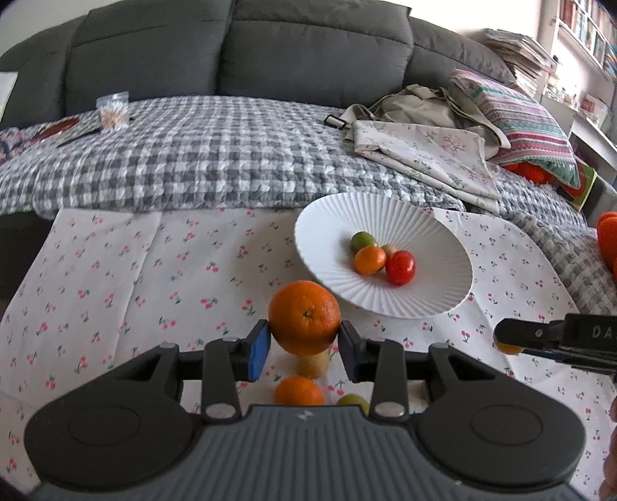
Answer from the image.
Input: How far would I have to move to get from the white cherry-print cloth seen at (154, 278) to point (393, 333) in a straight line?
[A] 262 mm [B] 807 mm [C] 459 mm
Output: A
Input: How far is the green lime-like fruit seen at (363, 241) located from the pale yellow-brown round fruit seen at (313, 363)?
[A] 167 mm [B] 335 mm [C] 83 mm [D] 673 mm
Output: A
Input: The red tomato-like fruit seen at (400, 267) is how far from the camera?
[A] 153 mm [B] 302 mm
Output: B
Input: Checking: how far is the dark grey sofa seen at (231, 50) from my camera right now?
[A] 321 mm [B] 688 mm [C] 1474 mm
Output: B
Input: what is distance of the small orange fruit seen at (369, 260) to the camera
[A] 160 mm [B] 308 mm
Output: B
